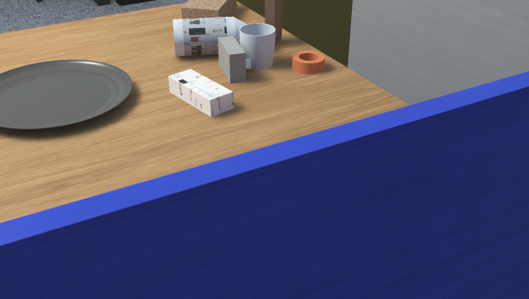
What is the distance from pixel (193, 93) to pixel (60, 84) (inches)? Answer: 8.7
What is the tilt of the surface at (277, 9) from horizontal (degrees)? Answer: 90
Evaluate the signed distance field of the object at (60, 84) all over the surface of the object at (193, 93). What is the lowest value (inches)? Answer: 2.1
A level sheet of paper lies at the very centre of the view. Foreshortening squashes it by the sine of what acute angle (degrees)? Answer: 31
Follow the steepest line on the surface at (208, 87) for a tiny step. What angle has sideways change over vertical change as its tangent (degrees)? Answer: 90
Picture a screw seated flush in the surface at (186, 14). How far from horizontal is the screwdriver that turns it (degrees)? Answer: 0
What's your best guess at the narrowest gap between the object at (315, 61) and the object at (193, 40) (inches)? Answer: 2.8
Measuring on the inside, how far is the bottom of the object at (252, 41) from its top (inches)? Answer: 2.0
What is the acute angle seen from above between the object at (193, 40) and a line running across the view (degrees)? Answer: 8
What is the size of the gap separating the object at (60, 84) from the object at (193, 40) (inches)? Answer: 3.9
